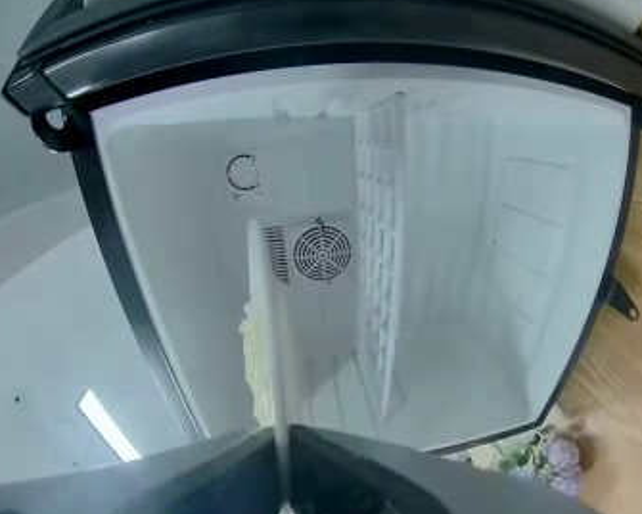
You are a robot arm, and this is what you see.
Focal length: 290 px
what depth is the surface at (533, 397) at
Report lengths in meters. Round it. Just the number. 0.31
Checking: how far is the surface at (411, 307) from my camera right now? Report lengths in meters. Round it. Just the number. 0.44
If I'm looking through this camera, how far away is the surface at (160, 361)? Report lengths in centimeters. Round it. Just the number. 20
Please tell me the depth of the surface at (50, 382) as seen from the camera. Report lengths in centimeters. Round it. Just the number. 188
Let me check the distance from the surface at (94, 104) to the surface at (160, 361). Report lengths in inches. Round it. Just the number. 8
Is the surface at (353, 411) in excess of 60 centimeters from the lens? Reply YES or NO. NO
